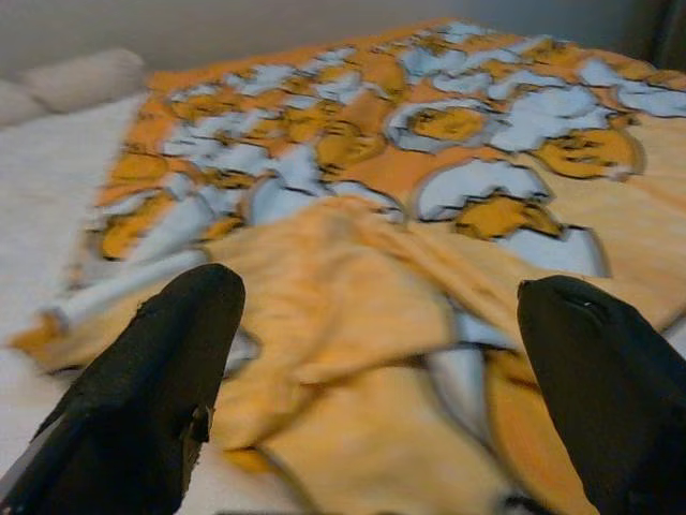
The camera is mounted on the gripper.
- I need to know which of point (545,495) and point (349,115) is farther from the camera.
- I think point (349,115).
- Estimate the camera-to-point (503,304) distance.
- Roughly 29.0 centimeters.
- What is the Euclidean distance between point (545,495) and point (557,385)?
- About 17.3 centimeters apart.
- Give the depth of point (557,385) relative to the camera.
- Roughly 8.6 centimeters from the viewpoint.
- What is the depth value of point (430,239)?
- Its depth is about 34.5 centimeters.
